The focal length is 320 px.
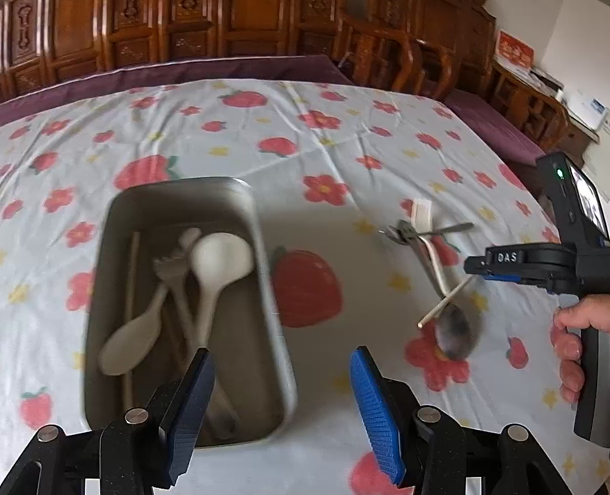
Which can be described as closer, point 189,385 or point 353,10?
point 189,385

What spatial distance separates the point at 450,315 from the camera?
0.853 feet

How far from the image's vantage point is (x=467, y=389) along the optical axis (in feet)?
0.740

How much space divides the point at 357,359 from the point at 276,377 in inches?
4.70

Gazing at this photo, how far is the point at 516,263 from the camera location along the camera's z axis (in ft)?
0.652

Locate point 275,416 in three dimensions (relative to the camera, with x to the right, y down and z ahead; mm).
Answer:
(-19, 115, 195)

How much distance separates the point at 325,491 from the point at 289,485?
2.5 centimetres

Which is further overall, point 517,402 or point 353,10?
point 353,10

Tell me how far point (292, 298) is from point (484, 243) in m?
0.259

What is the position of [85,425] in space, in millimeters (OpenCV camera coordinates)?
(-116, 93, 118)

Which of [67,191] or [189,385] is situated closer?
[189,385]

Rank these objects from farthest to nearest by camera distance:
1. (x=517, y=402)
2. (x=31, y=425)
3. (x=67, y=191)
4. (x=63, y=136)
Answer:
(x=63, y=136) > (x=67, y=191) > (x=517, y=402) > (x=31, y=425)

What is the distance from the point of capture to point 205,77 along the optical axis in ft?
2.724

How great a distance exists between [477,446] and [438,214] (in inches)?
13.47

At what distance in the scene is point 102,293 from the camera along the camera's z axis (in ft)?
0.609

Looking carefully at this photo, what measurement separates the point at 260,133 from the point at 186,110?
0.142 metres

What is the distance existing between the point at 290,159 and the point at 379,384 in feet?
1.108

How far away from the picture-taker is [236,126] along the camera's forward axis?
0.428 m

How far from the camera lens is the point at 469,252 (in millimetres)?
336

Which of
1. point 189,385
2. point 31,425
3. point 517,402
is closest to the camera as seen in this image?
point 189,385

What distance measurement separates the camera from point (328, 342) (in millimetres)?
238

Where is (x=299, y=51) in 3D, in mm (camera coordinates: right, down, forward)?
(-8, -780, 1080)

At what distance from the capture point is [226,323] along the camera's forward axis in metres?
0.233
